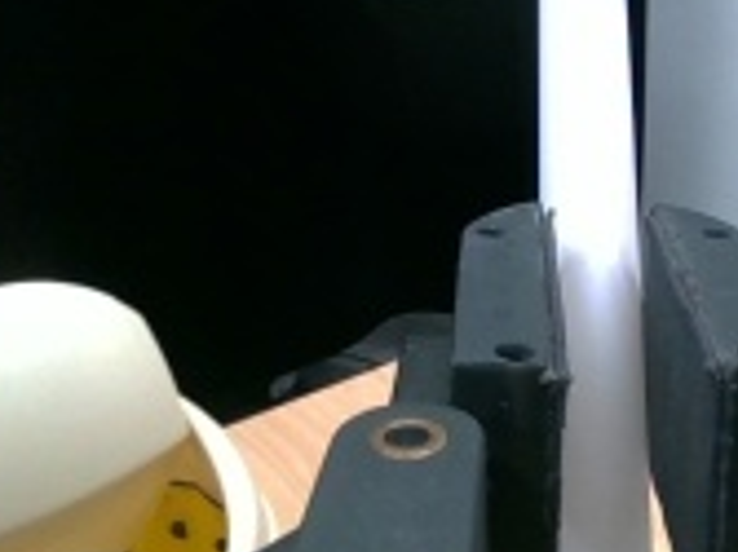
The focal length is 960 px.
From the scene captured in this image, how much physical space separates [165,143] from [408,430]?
151.7cm

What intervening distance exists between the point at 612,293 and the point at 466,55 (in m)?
1.733

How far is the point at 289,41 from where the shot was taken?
159.3 cm

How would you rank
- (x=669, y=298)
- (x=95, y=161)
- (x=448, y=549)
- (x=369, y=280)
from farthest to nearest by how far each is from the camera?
(x=369, y=280) → (x=95, y=161) → (x=669, y=298) → (x=448, y=549)

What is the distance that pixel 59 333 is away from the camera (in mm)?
295

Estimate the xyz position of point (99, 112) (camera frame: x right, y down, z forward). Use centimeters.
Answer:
(-39.0, -24.4, 148.1)

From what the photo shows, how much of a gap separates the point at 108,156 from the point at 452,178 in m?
0.626

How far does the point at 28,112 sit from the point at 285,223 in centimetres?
44.3

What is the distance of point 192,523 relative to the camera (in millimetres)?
321

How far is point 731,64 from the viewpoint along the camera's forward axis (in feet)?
5.619

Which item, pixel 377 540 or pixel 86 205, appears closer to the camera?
pixel 377 540

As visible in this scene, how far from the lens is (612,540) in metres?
0.082

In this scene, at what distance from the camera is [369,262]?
1787 millimetres

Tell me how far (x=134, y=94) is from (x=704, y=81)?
103.7 centimetres

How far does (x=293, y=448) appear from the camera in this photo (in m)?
0.647

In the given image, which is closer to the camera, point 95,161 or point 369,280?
point 95,161

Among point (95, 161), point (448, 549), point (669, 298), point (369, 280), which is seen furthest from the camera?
point (369, 280)

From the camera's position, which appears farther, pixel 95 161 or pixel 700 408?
pixel 95 161

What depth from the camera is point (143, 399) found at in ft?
1.007

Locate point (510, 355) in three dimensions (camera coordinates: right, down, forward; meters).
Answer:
(0.011, 0.006, 0.071)

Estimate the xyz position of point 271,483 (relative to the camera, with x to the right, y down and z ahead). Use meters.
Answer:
(-0.056, 0.126, 0.610)

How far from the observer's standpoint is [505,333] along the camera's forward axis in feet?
0.239
